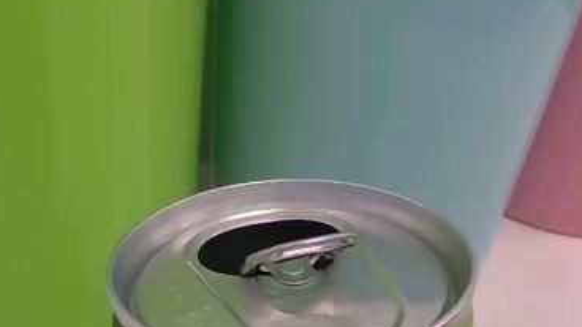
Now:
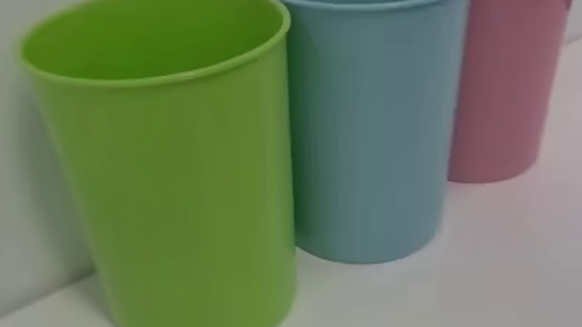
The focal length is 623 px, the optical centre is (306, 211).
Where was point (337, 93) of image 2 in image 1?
out of view
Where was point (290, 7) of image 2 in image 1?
out of view
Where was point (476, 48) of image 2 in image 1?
out of view
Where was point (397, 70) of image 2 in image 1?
out of view
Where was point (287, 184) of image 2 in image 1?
[166, 90]
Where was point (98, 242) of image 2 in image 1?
out of view
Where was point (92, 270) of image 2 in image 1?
out of view
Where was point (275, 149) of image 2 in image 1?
out of view
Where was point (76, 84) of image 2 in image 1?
out of view
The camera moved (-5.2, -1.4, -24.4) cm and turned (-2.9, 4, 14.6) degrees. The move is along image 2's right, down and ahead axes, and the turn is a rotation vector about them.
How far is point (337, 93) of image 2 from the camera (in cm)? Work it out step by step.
In image 1: out of view, so can't triangulate
Depth by eye ~ 43.3 cm
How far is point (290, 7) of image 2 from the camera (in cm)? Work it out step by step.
In image 1: out of view, so can't triangulate
Depth by eye ~ 41.0 cm
